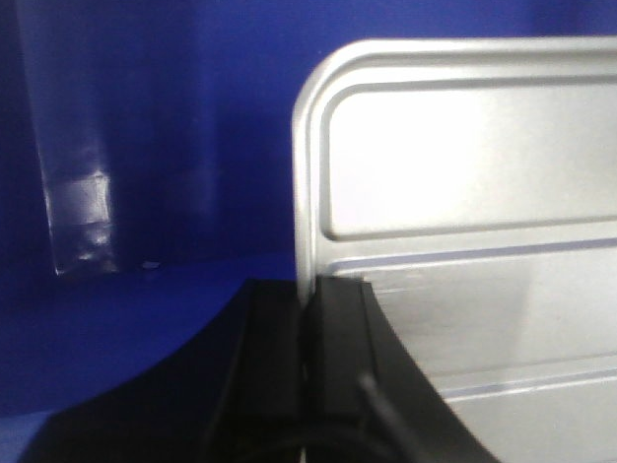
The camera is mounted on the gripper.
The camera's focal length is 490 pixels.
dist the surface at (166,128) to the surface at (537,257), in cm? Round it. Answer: 25cm
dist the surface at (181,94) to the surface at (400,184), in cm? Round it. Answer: 24cm
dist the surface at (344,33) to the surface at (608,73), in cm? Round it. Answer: 23cm
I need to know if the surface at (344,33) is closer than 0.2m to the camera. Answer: no
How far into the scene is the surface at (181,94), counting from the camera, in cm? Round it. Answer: 32cm
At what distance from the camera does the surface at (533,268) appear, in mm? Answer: 140mm
